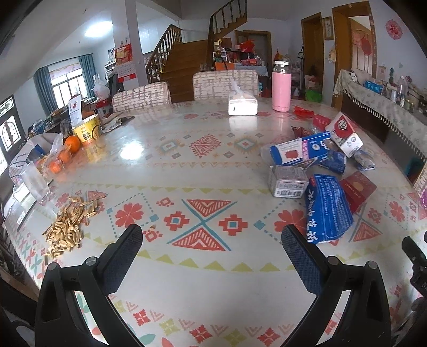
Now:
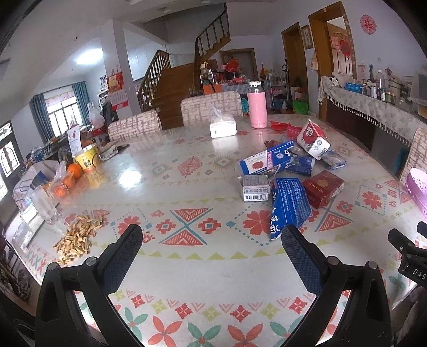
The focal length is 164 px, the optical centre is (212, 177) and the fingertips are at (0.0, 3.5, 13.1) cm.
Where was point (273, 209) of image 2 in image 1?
[310, 211]
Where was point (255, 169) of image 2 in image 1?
[288, 159]
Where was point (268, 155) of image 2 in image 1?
[303, 144]
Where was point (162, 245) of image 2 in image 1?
[172, 246]
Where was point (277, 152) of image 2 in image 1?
[312, 142]
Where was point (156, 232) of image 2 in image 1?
[163, 227]
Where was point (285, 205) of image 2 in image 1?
[324, 209]
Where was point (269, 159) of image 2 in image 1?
[305, 149]
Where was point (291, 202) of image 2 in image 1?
[330, 205]
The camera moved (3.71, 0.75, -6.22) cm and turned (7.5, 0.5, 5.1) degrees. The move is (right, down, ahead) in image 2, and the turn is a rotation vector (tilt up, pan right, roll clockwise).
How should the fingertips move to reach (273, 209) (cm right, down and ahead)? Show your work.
In image 1: (310, 211)
Lens distortion: too large to triangulate
Estimated depth ~ 23.9 cm
Right of the camera ~ 9.4 cm
Down from the camera ~ 4.9 cm
Offset = (right, down, depth) - fingertips = (9.4, 4.9, 23.9) - (0.0, 3.5, 13.1) = (9.4, 1.4, 10.8) cm
Would the fingertips close on that exact spot? no
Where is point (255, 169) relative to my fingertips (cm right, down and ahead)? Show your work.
In image 1: (288, 159)
Lens distortion: too large to triangulate
Estimated depth ~ 30.9 cm
Right of the camera = (x - centre x) * depth / focal length = (255 - 212) * 30.9 / 164 = 8.1 cm
Down from the camera = (y - centre y) * depth / focal length = (169 - 177) * 30.9 / 164 = -1.5 cm
Offset = (right, down, depth) - fingertips = (8.1, -1.5, 30.9) - (0.0, 3.5, 13.1) = (8.1, -5.0, 17.8) cm
Would the fingertips close on that exact spot? no
